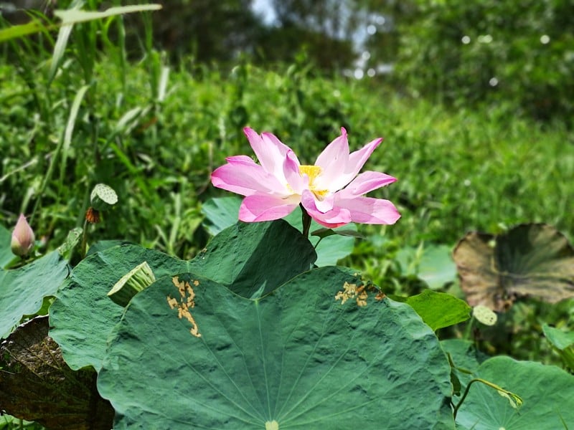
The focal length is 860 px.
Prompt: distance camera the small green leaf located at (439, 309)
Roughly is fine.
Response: 1.05 meters

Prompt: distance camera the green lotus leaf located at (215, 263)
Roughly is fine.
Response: 1.08 meters

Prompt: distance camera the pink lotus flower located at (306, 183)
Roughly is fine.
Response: 1.01 meters

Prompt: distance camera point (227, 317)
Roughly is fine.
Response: 0.96 meters

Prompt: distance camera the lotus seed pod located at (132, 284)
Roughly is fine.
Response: 0.96 meters

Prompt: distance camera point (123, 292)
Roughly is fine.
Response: 0.96 meters

